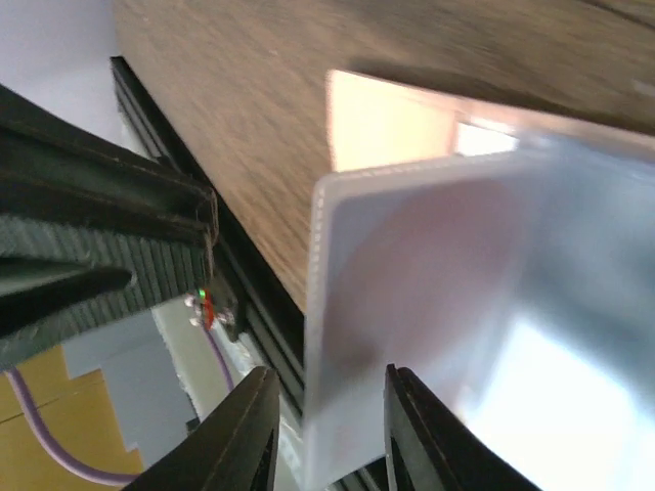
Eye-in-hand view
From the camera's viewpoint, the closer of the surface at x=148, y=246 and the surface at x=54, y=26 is the surface at x=148, y=246.
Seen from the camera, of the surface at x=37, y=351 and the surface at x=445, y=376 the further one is the surface at x=445, y=376.
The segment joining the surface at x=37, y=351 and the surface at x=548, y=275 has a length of 11.7 cm.
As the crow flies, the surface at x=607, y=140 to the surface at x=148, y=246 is 9.4 cm.
